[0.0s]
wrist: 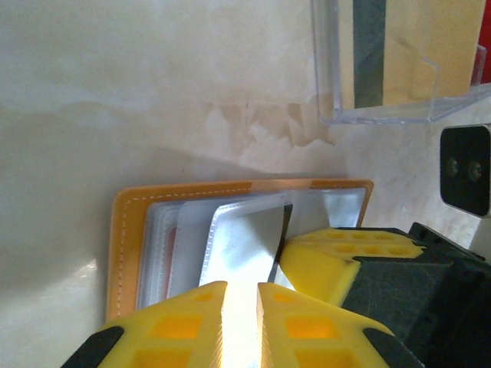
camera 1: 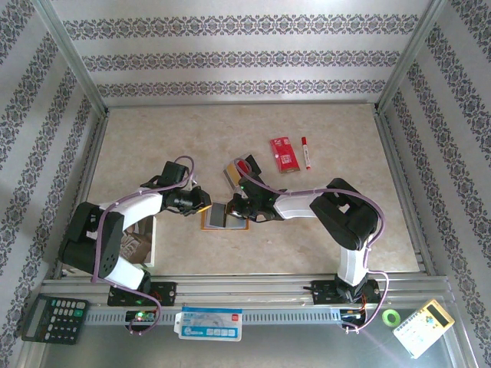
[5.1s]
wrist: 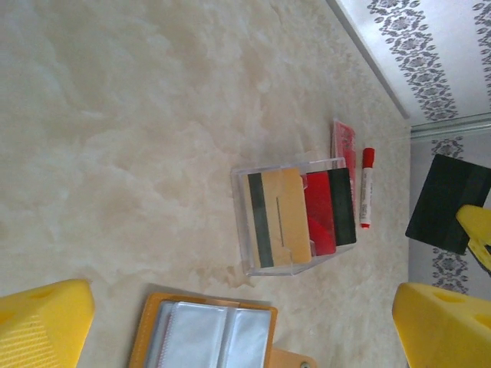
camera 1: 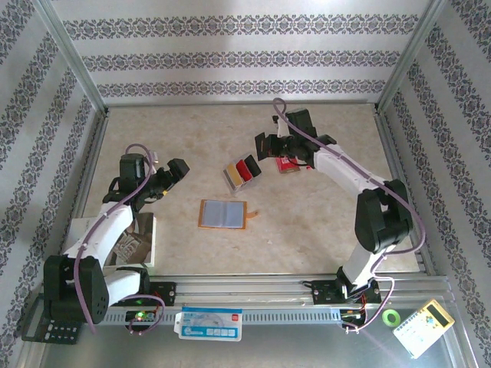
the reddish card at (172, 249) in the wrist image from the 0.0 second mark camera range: 108 mm
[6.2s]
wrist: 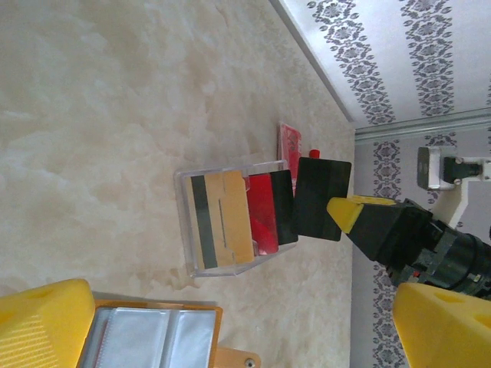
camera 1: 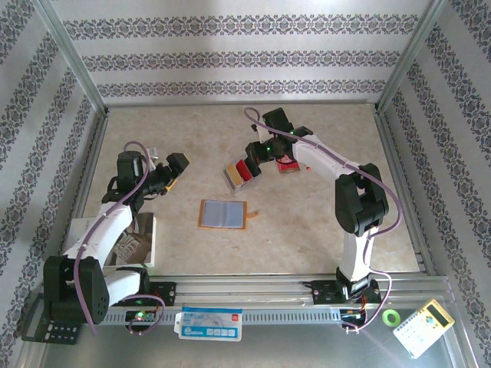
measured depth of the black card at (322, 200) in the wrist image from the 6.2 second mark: 317 mm
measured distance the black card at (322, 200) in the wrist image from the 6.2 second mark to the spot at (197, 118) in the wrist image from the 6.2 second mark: 158 mm
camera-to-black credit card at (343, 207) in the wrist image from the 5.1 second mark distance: 324 mm
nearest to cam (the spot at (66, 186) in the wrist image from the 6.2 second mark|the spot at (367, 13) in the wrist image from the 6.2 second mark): the spot at (66, 186) in the wrist image from the 6.2 second mark
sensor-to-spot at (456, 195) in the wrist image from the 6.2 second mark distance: 263 mm
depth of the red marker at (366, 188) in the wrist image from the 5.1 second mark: 520 mm
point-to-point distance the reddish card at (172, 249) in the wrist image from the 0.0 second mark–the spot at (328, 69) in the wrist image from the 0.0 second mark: 107 mm
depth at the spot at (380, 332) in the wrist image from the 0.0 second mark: 62 mm
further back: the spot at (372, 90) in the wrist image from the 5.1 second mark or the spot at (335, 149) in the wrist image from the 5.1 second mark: the spot at (372, 90) in the wrist image from the 5.1 second mark
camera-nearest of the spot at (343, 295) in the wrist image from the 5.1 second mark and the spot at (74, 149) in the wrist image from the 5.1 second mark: the spot at (74, 149) in the wrist image from the 5.1 second mark
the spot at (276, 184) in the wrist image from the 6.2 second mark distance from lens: 332 mm
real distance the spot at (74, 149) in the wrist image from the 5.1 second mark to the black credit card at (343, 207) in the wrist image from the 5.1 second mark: 258 mm
